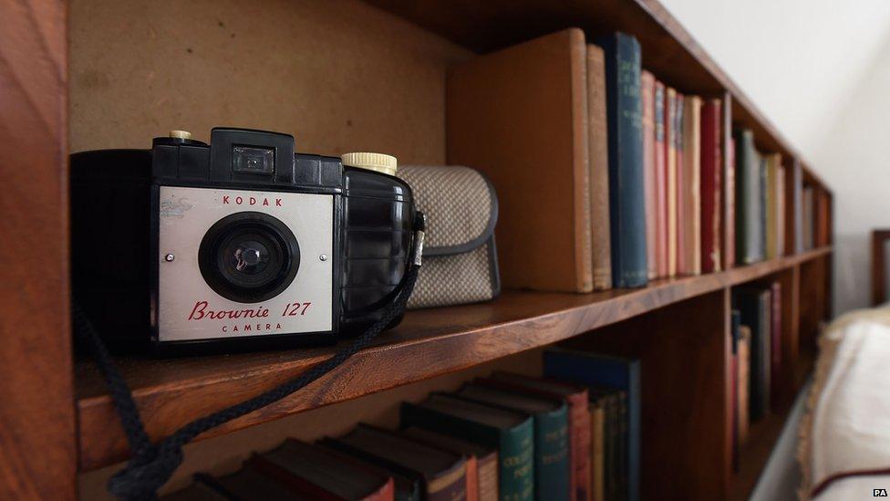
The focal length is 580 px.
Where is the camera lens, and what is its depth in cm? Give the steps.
Pixel: (249, 256)
Opposite edges: (198, 258), (299, 255)
Apparent size = √((299 − 198)² + (258 − 255)²) = 101 px
True size ≈ 3.7 cm
Distance = focal length × true size ÷ apparent size = 580 × 3.7 ÷ 101 = 21.2 cm
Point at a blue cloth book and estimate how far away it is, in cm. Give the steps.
Pixel: (626, 161)
Opposite edges: (620, 33), (629, 287)
Apparent size = √((629 − 620)² + (287 − 33)²) = 254 px
True size ≈ 17.8 cm
Distance = focal length × true size ÷ apparent size = 580 × 17.8 ÷ 254 = 40.6 cm
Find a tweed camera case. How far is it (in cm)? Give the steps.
Pixel: (455, 235)
Opposite edges: (448, 166), (460, 303)
Apparent size = √((460 − 448)² + (303 − 166)²) = 138 px
True size ≈ 8.1 cm
Distance = focal length × true size ÷ apparent size = 580 × 8.1 ÷ 138 = 34.0 cm
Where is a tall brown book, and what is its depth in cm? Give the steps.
Pixel: (530, 154)
Opposite edges: (512, 46), (553, 289)
Apparent size = √((553 − 512)² + (289 − 46)²) = 246 px
True size ≈ 17.2 cm
Distance = focal length × true size ÷ apparent size = 580 × 17.2 ÷ 246 = 40.6 cm
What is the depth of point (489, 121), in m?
0.44
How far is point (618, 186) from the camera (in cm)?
40.3
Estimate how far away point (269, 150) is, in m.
0.21
